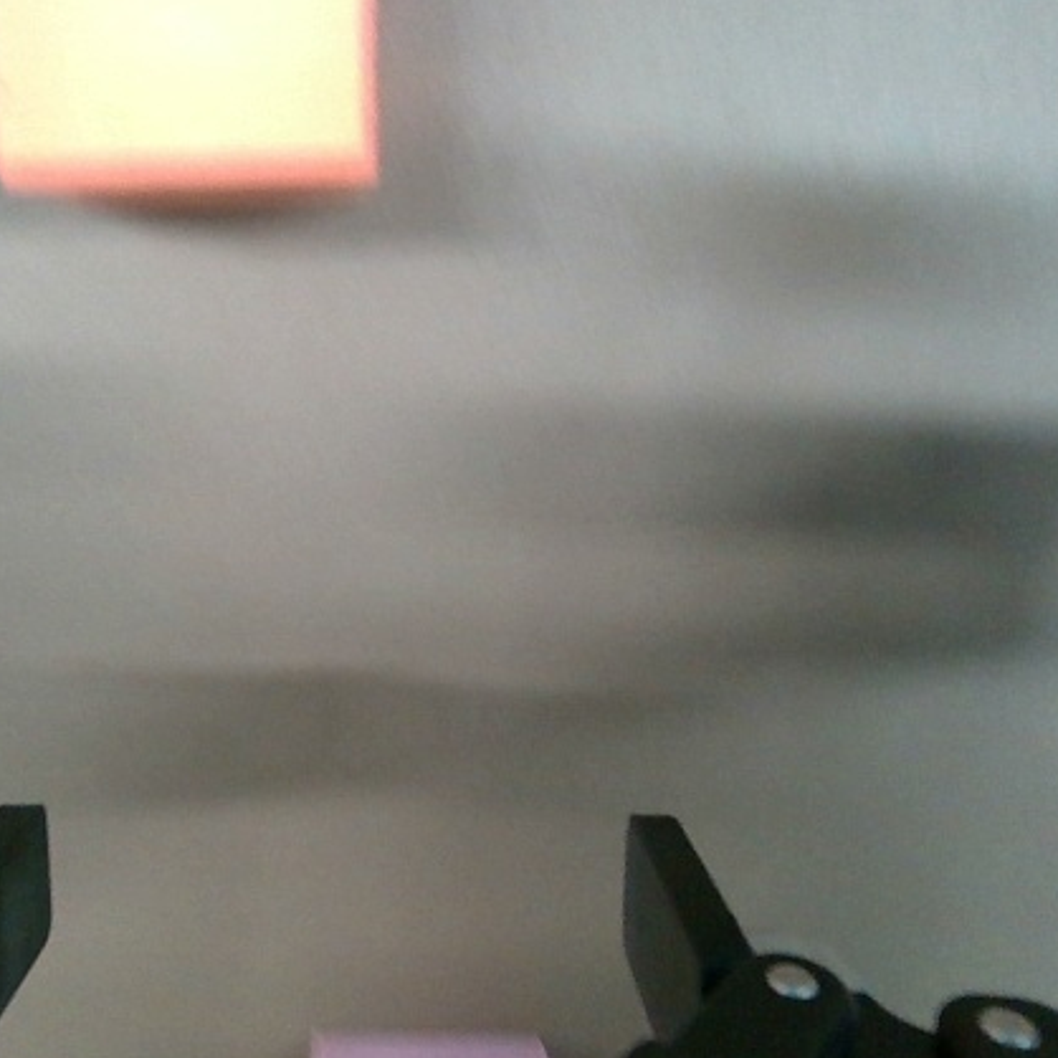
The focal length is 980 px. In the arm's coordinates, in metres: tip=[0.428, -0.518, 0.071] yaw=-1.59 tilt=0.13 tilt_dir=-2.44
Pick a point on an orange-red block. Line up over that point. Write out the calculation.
Orange-red block: pixel (170, 26)
Spot straight below the gripper: (330, 691)
Offset right in the picture ≈ -0.022 m
Offset up in the picture ≈ 0.135 m
Picture right, in the arm's axes = (cos(yaw), sin(yaw)) = (cos(-1.59), sin(-1.59)) = (-0.019, -1.000)
Picture up, in the arm's axes = (-sin(yaw), cos(yaw)) = (1.000, -0.019)
Move = offset right · picture right + offset up · picture up = -0.022 · (-0.019, -1.000) + 0.135 · (1.000, -0.019) = (0.135, 0.019) m
Goal = tip + move = (0.428, -0.518) + (0.135, 0.019) = (0.563, -0.499) m
Length of the move = √(0.135² + 0.019²) = 0.136 m
Lined up already (within 0.02 m)? 0.136 ≥ 0.02, so no
